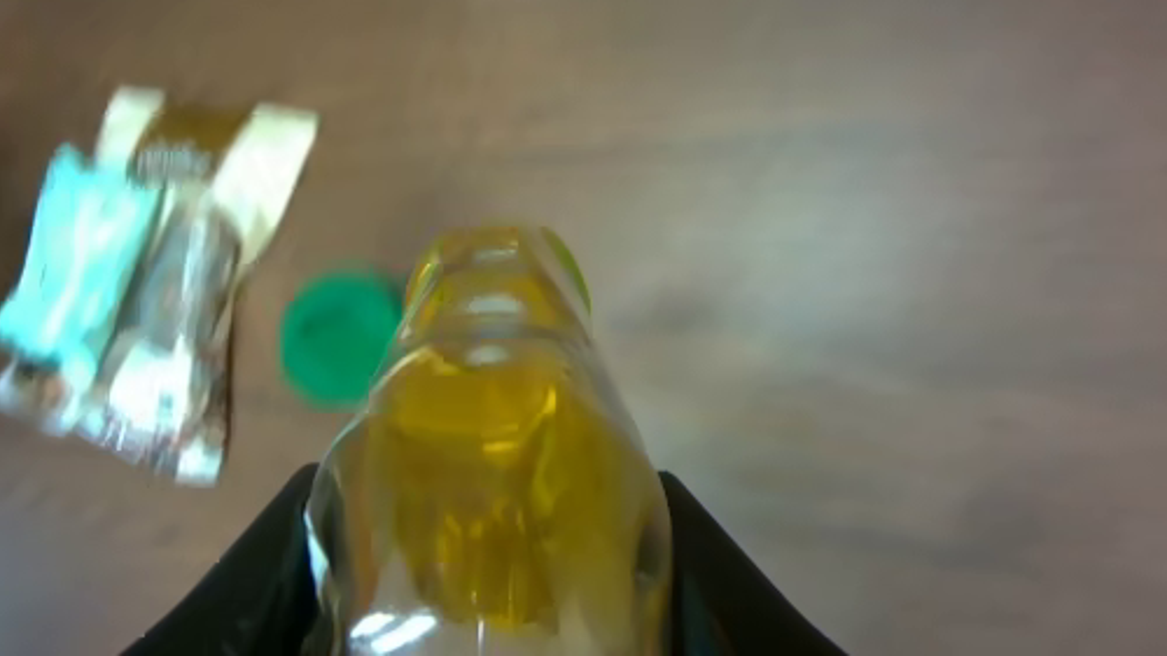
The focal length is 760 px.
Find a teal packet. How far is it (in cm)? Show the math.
Position in the image: (94, 208)
Endpoints: (35, 362), (112, 172)
Apparent span = √((112 − 35)² + (362 − 172)²) = 205 px
True span ≈ 12.6 cm
Depth = focal length × true span / apparent span = 760 × 12.6 / 205 = 46.7 cm
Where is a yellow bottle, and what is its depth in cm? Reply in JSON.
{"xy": [488, 512], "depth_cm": 6.8}
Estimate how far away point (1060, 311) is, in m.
0.34
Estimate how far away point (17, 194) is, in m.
0.55
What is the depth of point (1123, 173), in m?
0.34
